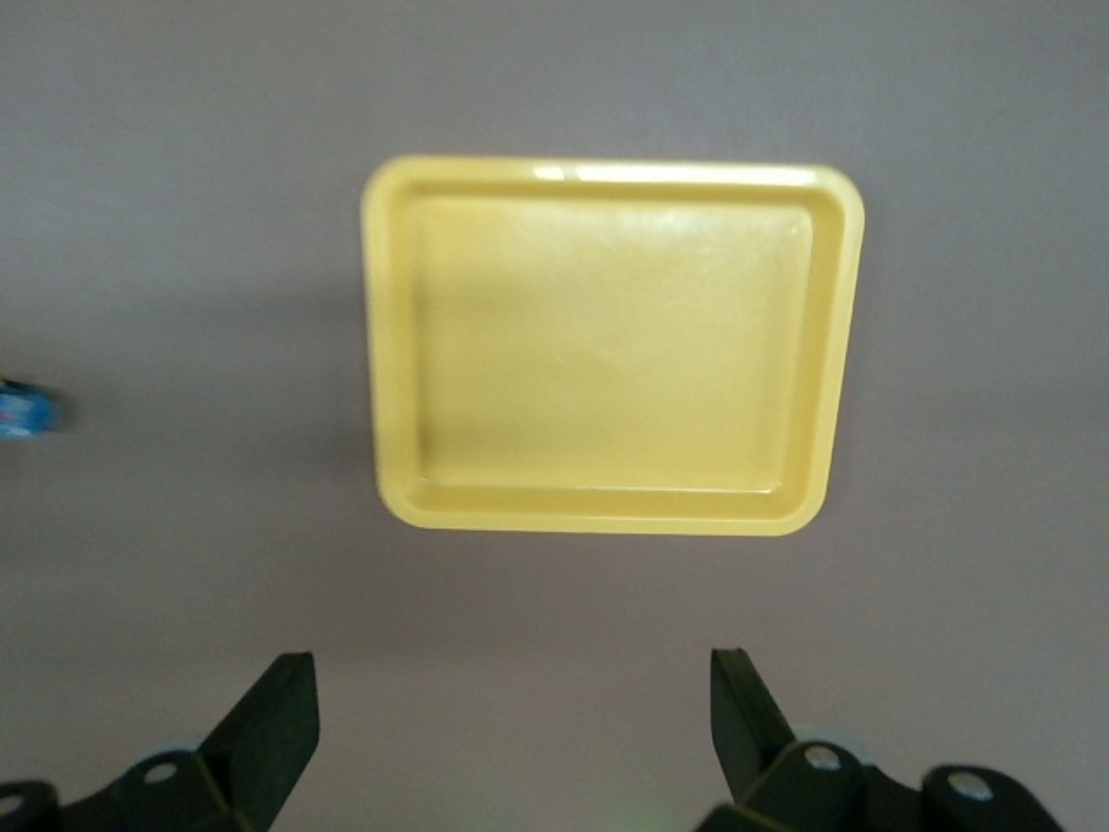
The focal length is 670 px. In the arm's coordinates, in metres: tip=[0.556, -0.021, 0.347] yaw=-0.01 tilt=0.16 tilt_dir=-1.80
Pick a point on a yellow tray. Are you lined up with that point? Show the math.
Yellow tray: pixel (610, 338)
Going straight down, the gripper lands at: (554, 373)
Gap right in the picture ≈ 0.042 m
Gap up in the picture ≈ 0.025 m
Picture right, in the arm's axes = (cos(yaw), sin(yaw)) = (cos(-0.01), sin(-0.01)) = (1.000, -0.010)
Picture up, in the arm's axes = (-sin(yaw), cos(yaw)) = (0.010, 1.000)
Move = gap right × picture right + gap up × picture up = 0.042 × (1.000, -0.010) + 0.025 × (0.010, 1.000) = (0.042, 0.025) m
Goal = tip + move = (0.556, -0.021) + (0.042, 0.025) = (0.598, 0.004) m
Length of the move = √(0.042² + 0.025²) = 0.049 m
Lined up (within 0.02 m)? 0.049 ≥ 0.02, so no
